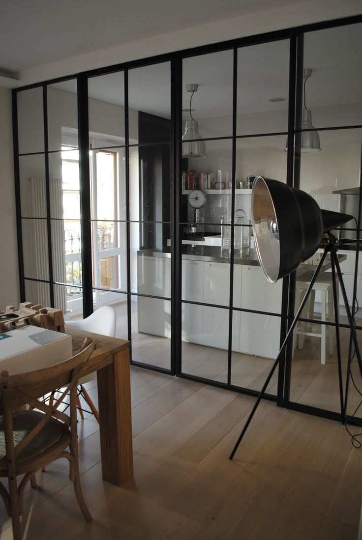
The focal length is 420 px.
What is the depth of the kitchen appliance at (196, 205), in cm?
310.0
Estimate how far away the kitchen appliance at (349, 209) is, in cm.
249.8
